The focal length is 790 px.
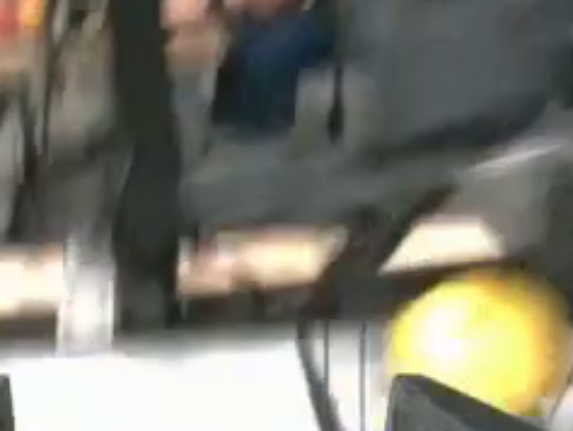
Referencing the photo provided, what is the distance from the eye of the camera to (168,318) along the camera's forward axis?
2.302 feet

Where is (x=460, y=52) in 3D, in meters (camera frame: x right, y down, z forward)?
(0.055, -0.053, 0.280)

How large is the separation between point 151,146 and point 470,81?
0.36 m

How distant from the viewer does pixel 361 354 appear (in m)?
0.68

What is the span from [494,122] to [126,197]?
0.39 m

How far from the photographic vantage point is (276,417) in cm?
60.3

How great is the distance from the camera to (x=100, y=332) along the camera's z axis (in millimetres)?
679

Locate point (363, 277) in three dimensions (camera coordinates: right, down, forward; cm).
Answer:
(6.3, 5.5, 70.5)

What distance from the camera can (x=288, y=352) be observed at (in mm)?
683

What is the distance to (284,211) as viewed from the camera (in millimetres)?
294

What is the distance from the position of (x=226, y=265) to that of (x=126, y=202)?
0.20 metres

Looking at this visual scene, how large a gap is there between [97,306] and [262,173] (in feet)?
1.53

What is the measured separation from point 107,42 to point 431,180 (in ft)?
1.14

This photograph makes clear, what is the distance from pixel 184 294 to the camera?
74.0 cm

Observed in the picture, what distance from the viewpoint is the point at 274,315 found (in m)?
0.71

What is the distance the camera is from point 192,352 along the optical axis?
0.68 meters

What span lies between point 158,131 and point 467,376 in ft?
1.13

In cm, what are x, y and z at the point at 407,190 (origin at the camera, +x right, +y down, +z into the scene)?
(4.1, -0.8, 29.5)
